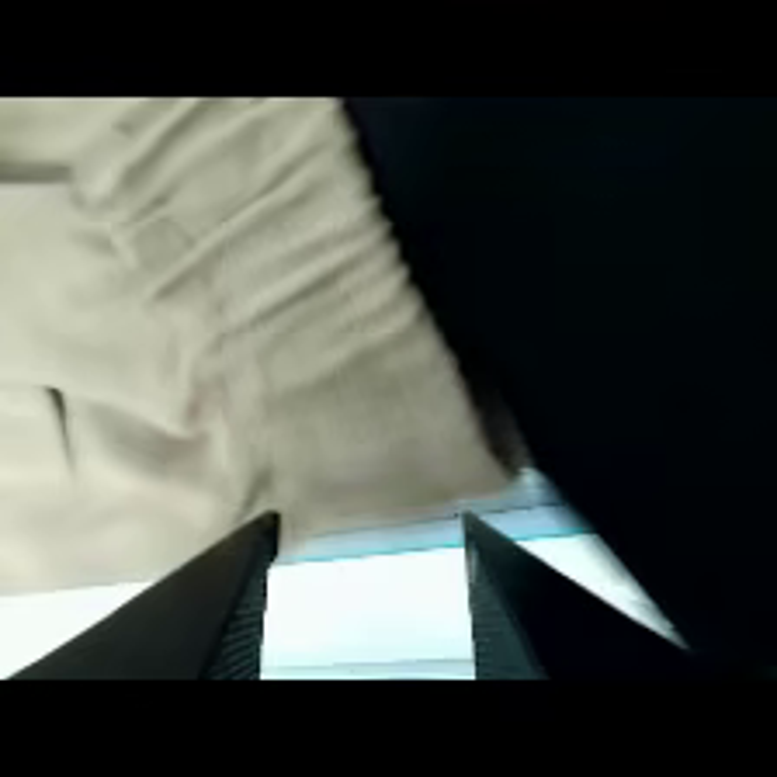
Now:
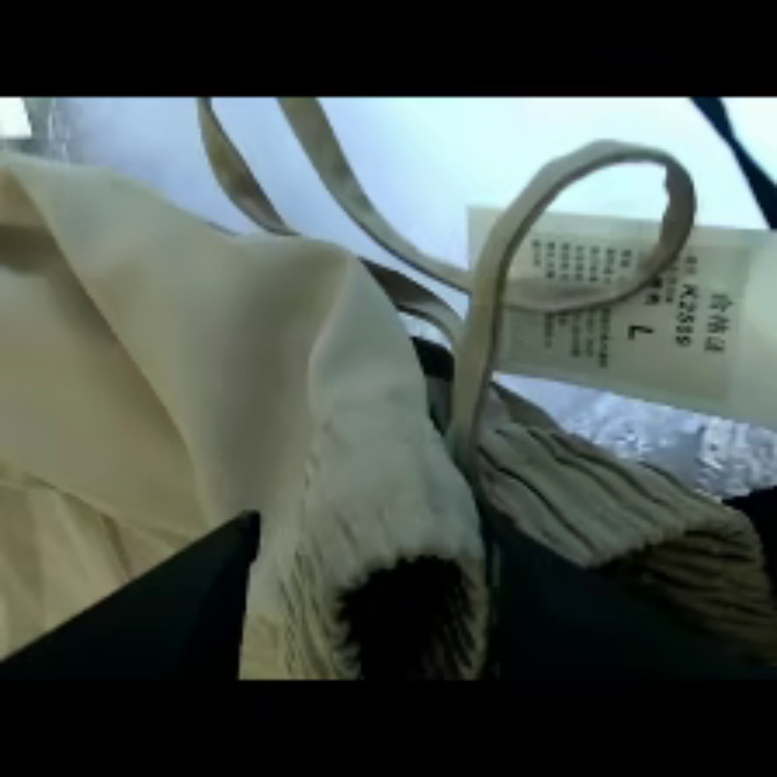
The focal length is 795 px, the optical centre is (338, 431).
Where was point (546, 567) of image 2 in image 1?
on the gripper
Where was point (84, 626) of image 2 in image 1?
on the gripper
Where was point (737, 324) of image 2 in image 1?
out of view
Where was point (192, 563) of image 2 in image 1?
on the gripper
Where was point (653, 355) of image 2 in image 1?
out of view
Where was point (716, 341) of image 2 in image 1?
out of view
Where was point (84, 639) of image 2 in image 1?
on the gripper
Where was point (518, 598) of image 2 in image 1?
on the gripper
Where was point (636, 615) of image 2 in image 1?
on the gripper
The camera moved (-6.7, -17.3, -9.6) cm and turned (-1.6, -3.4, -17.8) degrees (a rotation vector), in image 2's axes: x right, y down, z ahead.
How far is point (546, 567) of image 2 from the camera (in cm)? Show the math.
In image 1: it moves with the camera, so can't triangulate
Estimated depth ≈ 13.6 cm
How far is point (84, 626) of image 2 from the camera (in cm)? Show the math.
In image 1: it moves with the camera, so can't triangulate
Estimated depth ≈ 11.4 cm
